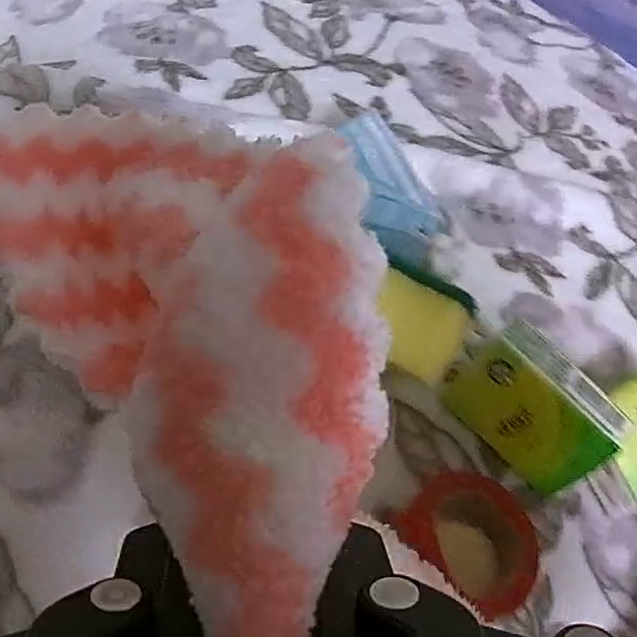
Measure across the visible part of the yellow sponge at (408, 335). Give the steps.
Real span ≈ 2.5 cm
Opposite edges: (394, 364), (433, 290)
Span in the image = sqrt((433 - 394)^2 + (364 - 290)^2) = 84 px
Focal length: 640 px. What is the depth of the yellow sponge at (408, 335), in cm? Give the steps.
Depth = focal length * real span / span in the image = 640 * 2.5 / 84 = 19.0 cm
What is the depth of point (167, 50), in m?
0.330
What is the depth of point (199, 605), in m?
0.075
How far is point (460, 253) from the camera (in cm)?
28.6
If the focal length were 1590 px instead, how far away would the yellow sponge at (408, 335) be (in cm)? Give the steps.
Depth = focal length * real span / span in the image = 1590 * 2.5 / 84 = 47.3 cm
